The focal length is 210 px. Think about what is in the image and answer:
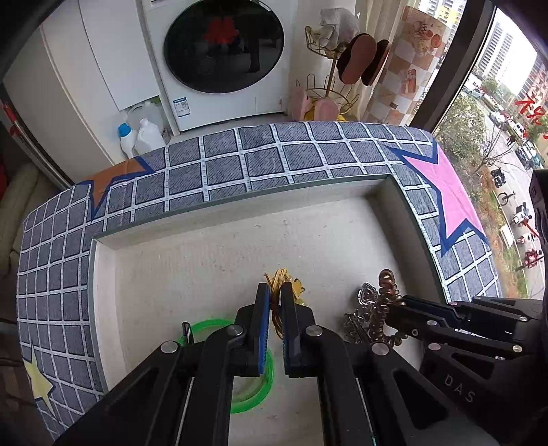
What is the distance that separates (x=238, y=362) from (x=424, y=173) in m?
0.304

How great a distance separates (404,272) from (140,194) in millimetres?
288

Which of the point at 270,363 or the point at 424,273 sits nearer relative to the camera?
the point at 270,363

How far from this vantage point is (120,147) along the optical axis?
0.732 metres

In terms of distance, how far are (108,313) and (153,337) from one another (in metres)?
0.052

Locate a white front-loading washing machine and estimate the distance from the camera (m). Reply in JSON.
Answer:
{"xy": [219, 58], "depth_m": 0.637}

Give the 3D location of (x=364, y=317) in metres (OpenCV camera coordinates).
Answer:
(0.071, 0.066, 0.149)

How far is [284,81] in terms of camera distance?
84.7 cm

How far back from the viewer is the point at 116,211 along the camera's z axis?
0.629 feet

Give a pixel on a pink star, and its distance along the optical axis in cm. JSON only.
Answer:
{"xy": [442, 185], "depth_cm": 22.7}

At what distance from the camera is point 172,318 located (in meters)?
0.153

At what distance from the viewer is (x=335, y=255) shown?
0.179 metres

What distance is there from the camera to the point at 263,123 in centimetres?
103.6

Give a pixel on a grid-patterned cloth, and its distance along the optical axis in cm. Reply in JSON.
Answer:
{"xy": [240, 161], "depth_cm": 21.8}

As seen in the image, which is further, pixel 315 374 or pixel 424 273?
pixel 424 273

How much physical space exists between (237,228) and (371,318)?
0.441ft

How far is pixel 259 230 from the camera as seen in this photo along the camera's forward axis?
0.611 ft

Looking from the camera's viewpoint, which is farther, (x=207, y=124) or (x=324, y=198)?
(x=207, y=124)

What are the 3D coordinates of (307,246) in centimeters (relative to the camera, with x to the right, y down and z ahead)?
(2.7, 1.0, 18.2)

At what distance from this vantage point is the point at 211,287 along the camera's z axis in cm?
16.5
